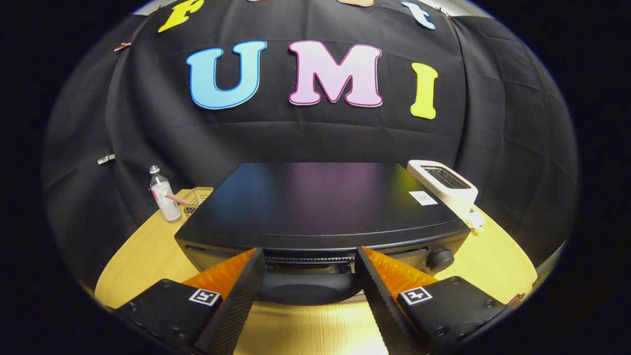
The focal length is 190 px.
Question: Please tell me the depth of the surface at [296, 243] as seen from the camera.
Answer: 5.9 inches

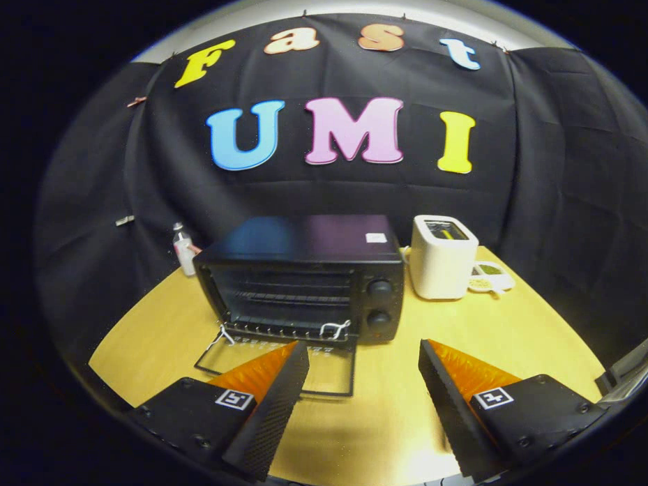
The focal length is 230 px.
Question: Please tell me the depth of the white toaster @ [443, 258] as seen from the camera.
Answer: 16.3 inches

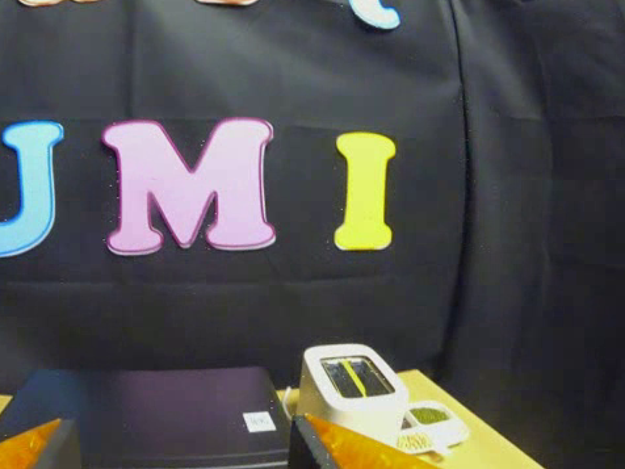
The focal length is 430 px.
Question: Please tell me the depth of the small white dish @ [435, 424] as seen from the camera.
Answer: 26.5 inches

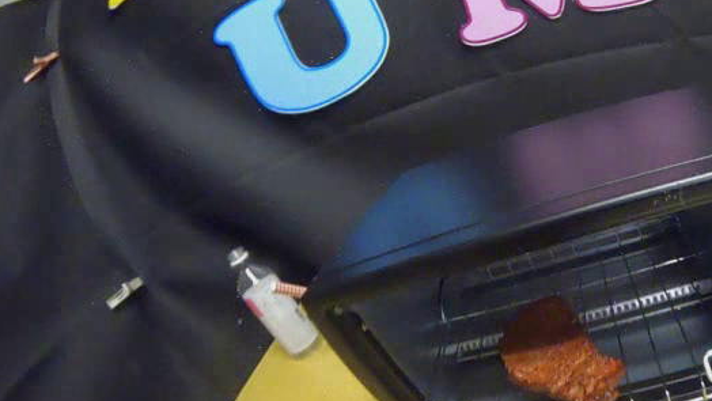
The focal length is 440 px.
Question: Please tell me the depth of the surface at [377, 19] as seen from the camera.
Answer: 29.1 inches

